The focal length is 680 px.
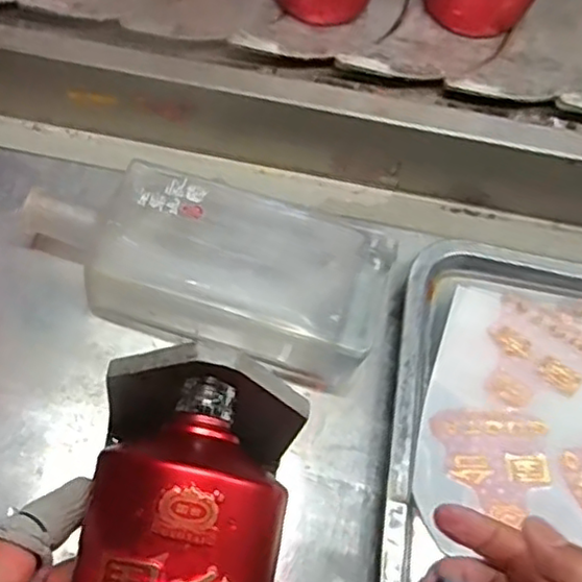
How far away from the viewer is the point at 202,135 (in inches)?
20.79

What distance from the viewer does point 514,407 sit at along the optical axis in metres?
0.45

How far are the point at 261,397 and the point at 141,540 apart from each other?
0.305 ft

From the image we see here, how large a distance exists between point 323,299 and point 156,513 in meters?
0.20

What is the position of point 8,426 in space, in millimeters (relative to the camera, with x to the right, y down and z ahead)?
(-169, 81, 377)

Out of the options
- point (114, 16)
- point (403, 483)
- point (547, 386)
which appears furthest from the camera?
point (114, 16)

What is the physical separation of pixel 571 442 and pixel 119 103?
1.226ft

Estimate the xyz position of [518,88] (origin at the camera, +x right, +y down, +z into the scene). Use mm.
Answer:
(148, -135, 539)

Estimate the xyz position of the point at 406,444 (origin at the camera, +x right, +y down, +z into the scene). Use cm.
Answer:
(6.3, 9.0, 40.6)

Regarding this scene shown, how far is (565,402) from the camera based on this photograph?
18.05 inches

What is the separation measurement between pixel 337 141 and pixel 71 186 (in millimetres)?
190

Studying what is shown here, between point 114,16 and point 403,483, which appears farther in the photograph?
point 114,16

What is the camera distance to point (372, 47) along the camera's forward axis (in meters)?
0.53

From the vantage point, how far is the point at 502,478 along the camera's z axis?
427 millimetres

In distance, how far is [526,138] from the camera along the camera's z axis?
511 millimetres

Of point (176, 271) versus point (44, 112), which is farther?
point (44, 112)

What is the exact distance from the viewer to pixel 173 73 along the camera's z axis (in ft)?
1.59

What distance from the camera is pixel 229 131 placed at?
527mm

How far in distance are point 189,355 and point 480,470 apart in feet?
0.72

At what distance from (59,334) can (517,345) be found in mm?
290

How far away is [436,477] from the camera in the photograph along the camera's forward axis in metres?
0.41

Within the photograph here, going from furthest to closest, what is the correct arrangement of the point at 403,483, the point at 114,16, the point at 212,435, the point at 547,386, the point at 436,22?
the point at 436,22, the point at 114,16, the point at 547,386, the point at 403,483, the point at 212,435

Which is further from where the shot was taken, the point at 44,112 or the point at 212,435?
the point at 44,112
